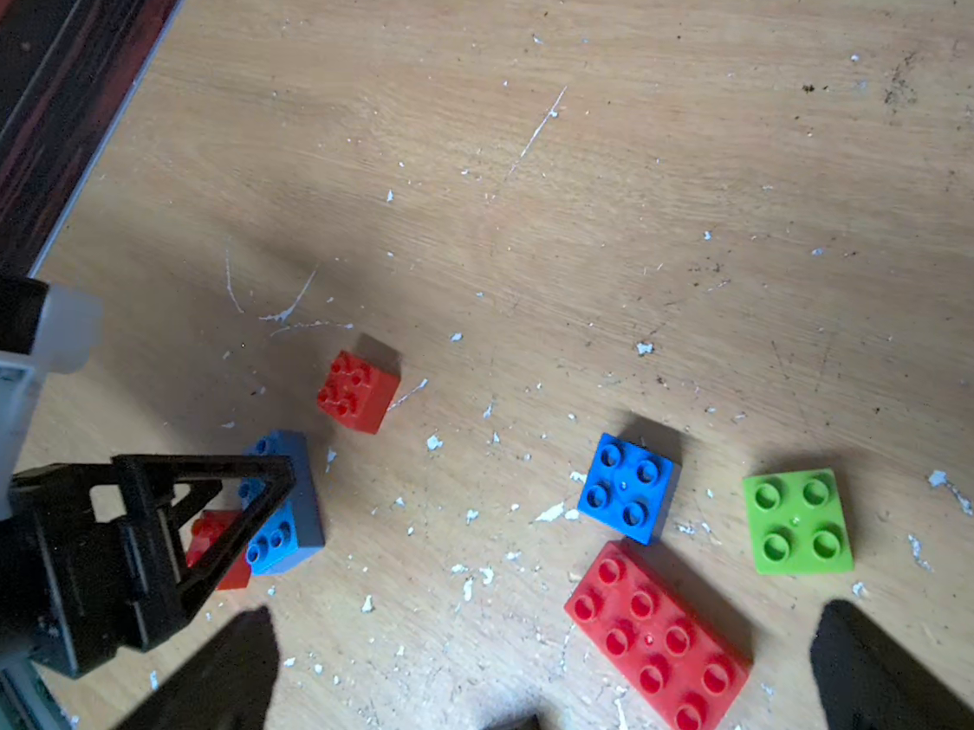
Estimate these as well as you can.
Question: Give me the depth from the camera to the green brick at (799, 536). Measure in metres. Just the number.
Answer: 0.204

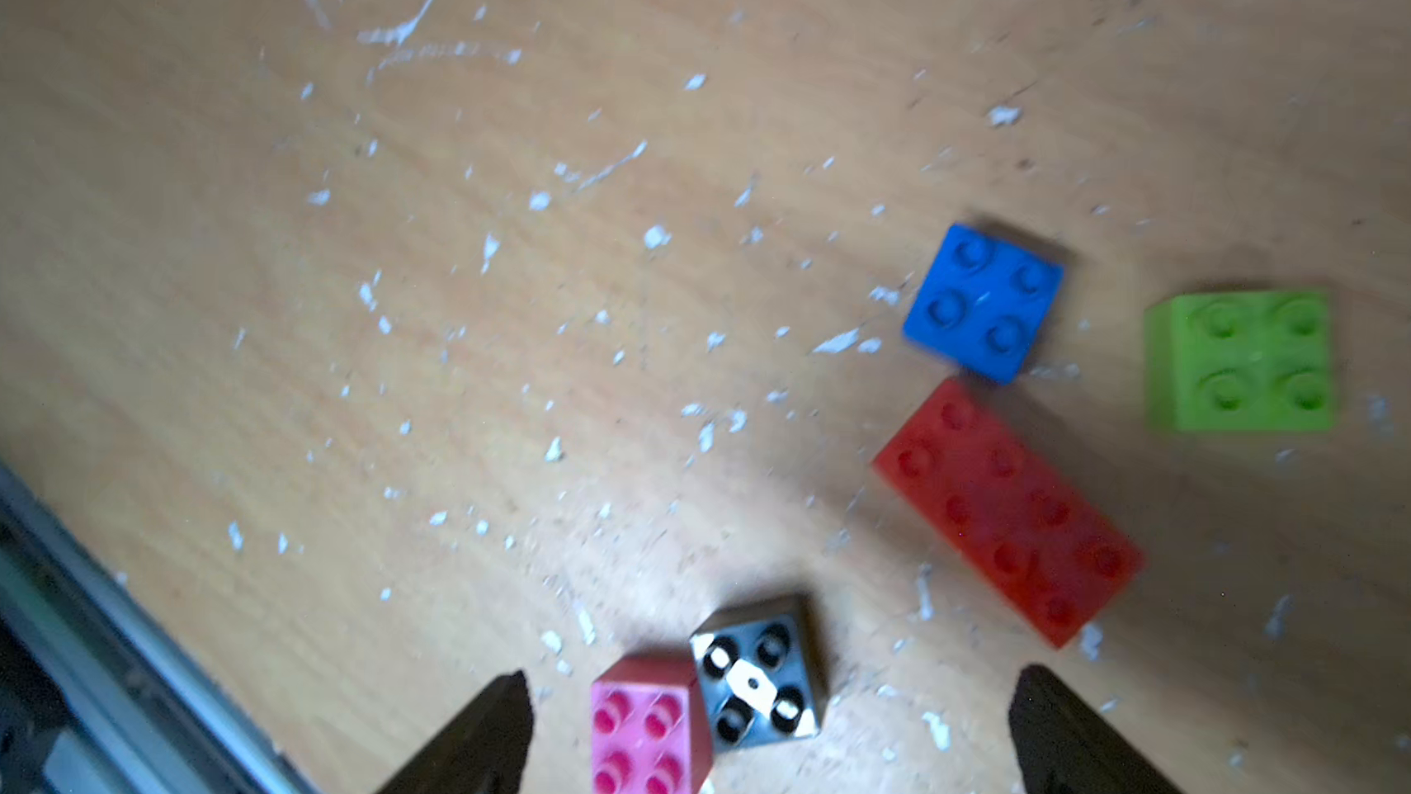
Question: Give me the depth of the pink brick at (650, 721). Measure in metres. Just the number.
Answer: 0.161

